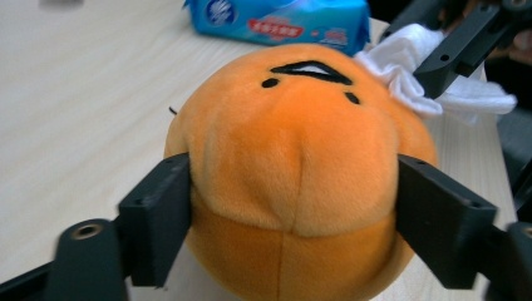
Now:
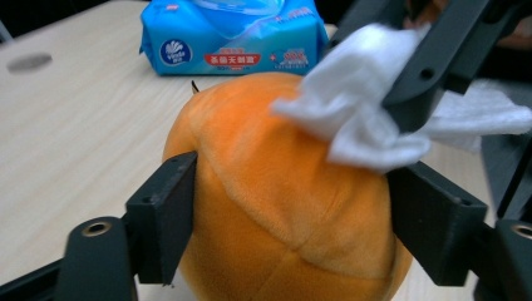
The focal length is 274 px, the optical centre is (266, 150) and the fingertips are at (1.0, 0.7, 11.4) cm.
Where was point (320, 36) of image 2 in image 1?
[363, 23]
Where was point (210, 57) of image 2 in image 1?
[253, 22]
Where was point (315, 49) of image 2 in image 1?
[356, 33]
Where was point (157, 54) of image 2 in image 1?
[201, 11]
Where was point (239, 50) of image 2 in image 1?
[283, 21]
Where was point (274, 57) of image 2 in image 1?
[315, 33]
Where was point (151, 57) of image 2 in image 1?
[194, 13]
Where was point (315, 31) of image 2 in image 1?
[360, 15]
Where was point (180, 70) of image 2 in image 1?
[220, 32]
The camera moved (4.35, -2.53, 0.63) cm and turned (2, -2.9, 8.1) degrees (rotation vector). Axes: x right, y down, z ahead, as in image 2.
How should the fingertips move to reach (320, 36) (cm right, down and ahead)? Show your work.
In image 1: (363, 23)
Lens distortion: small
Corrected for the turn = (363, 23) rotated by (-2, 2.9, -8.1) degrees = (359, 19)
Disparity in x = 359 − 320 = 39 px
Pixels from centre = 359 − 266 = 93 px
Depth = (focal length × move right − pixels from centre × move ahead) / disparity = (274 × 4.35 − 93 × 0.63) / 39 = (1191.9 − 58.59) / 39 = 1133.31 / 39 = 29.1 cm
Right of the camera ≈ 5.8 cm
Down from the camera ≈ -12.2 cm
Offset = (right, down, depth) − fingertips = (5.8, -12.2, 29.1) − (1.0, 0.7, 11.4) = (4.8, -12.9, 17.7) cm
Would the fingertips close on that exact spot? no
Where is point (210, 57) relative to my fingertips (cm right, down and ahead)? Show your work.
In image 1: (253, 22)
Lens distortion: small
Corrected for the turn = (253, 22) rotated by (-2, 2.9, -8.1) degrees = (250, 36)
Disparity in x = 250 − 210 = 40 px
Pixels from centre = 250 − 266 = -16 px
Depth = (focal length × move right − pixels from centre × move ahead) / disparity = (274 × 4.35 − (-16) × 0.63) / 40 = (1191.9 − (-10.08)) / 40 = 1201.98 / 40 = 30.0 cm
Right of the camera = (x − centre x) × depth / focal length = (210 − 266) × 30.0 / 274 = -6.1 cm
Down from the camera = (y − centre y) × depth / focal length = (57 − 150) × 30.0 / 274 = -10.2 cm
Offset = (right, down, depth) − fingertips = (-6.1, -10.2, 30.0) − (1.0, 0.7, 11.4) = (-7.1, -10.9, 18.6) cm
Would the fingertips close on that exact spot? no
